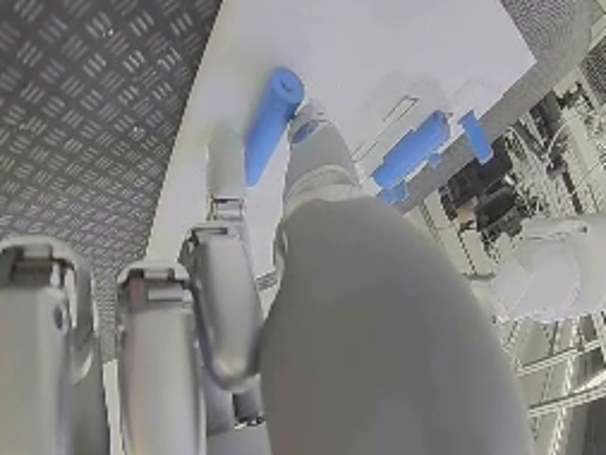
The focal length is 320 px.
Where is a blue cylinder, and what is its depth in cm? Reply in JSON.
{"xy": [429, 135], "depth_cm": 19.4}
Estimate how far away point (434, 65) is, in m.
0.179
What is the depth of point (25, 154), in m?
0.088
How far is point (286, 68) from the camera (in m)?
0.121
